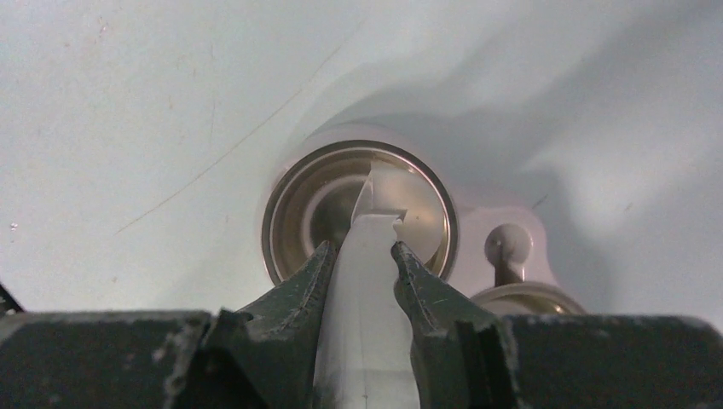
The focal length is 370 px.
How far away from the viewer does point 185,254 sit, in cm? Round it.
29 cm
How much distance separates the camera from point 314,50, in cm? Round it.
28 cm
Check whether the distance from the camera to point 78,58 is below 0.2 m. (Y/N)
N
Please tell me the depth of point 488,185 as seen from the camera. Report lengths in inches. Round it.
12 in
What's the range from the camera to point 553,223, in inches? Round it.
12 in
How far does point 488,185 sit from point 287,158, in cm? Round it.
16 cm
